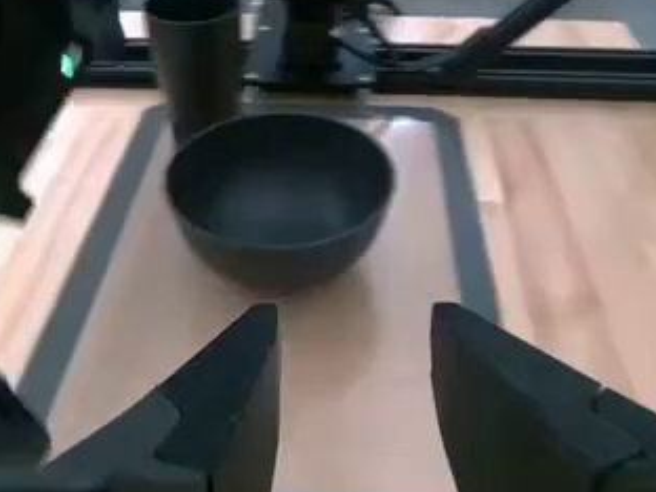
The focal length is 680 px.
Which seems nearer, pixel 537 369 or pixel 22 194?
pixel 537 369

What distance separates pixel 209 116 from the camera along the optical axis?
21.18 inches

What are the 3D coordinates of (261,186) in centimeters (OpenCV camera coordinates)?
(-5.0, -4.5, 50.1)

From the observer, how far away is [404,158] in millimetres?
586

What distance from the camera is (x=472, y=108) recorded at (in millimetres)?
652

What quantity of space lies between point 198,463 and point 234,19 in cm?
47.3

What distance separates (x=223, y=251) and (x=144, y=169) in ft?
0.691

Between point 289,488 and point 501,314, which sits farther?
point 501,314

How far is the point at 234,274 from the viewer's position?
411 millimetres

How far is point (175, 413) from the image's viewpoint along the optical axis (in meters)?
0.070

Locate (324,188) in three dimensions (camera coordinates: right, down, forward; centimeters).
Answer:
(-0.3, -4.3, 49.9)

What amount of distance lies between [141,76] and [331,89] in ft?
0.622

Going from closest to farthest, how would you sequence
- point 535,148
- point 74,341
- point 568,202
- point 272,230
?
point 74,341
point 272,230
point 568,202
point 535,148

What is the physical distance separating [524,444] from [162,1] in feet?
1.693

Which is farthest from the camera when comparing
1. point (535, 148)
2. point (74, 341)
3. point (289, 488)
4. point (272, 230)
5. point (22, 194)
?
point (535, 148)

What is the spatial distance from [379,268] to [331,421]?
13.1 cm

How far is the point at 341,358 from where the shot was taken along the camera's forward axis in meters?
0.424

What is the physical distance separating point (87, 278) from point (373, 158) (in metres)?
0.216

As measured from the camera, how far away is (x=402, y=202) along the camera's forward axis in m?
0.541

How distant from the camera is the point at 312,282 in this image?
41.6 cm

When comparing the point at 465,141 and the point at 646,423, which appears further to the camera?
the point at 465,141

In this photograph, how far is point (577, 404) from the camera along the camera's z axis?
0.072 metres

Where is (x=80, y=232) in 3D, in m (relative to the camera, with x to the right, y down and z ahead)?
(-0.187, -0.010, 0.506)
